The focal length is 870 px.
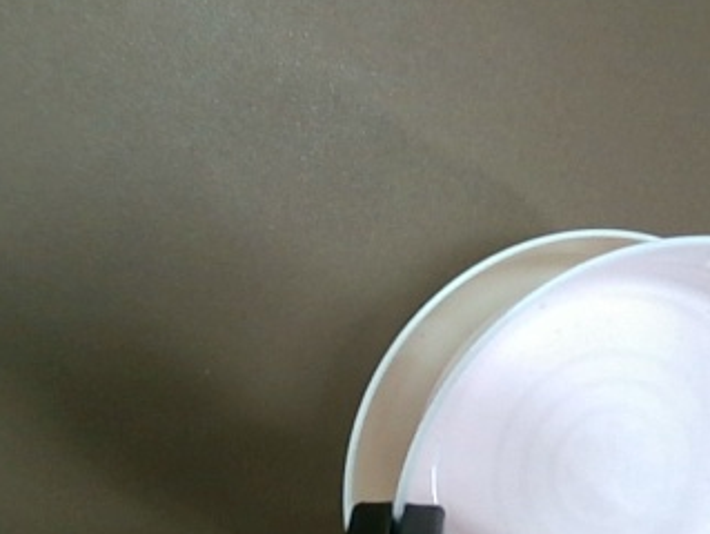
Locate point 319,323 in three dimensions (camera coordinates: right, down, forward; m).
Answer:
(-0.009, 0.015, 0.233)

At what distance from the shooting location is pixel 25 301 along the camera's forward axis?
0.224 meters

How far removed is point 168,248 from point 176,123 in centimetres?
3.2

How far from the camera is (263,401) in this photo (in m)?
0.233

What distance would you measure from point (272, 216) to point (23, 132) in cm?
6.4

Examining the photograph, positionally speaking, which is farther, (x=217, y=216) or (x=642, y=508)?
(x=217, y=216)

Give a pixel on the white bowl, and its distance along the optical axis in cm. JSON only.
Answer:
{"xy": [423, 357], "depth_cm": 21.9}

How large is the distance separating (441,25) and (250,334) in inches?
3.81

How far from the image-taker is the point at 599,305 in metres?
0.196

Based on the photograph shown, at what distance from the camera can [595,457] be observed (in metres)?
0.202

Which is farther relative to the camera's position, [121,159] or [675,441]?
[121,159]

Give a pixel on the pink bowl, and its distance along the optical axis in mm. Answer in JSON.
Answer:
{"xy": [688, 466], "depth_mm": 202}

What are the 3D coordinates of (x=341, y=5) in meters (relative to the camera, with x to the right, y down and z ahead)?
(-0.003, -0.069, 0.226)

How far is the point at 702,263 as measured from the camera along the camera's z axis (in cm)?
18.3

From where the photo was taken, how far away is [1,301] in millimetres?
223

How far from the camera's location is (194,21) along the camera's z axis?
222 mm

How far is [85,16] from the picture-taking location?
0.720 ft

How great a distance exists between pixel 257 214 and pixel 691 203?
124mm
